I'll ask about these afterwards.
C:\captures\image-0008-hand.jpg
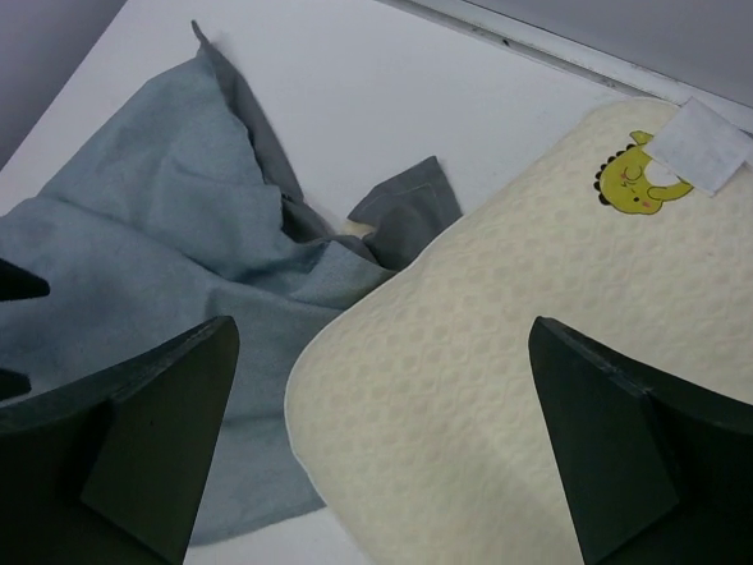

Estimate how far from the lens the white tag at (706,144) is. About 12 inches.
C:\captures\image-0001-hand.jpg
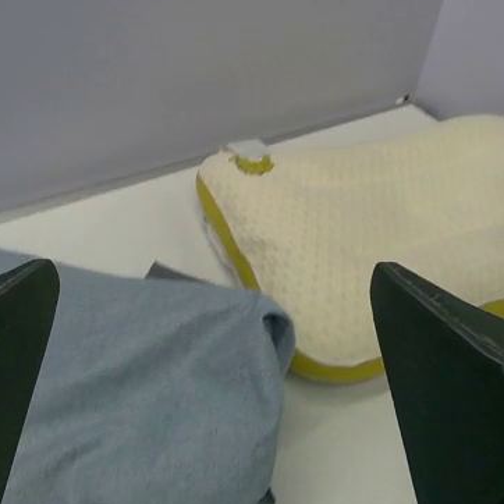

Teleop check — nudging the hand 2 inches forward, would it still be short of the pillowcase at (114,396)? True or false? True
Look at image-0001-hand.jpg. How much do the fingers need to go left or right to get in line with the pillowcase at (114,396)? 4 inches to the left to line up with the pillowcase at (114,396).
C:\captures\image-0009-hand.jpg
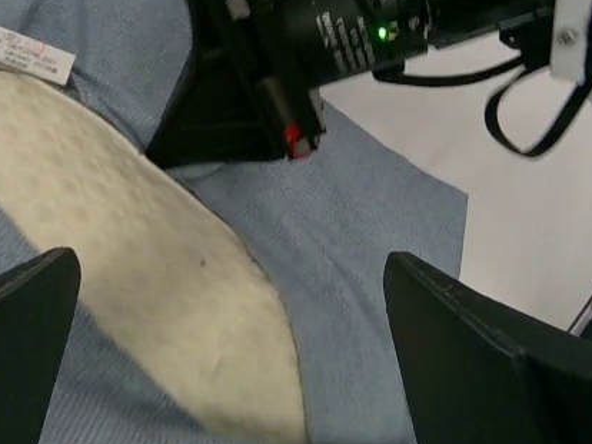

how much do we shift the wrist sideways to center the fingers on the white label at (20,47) 5 inches to the left to line up with the white label at (20,47).
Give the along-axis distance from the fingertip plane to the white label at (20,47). 7 inches or so.
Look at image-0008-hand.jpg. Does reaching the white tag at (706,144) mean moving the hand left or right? I'd say right.
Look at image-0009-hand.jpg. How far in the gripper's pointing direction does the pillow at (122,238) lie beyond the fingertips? The pillow at (122,238) is 3 inches ahead.
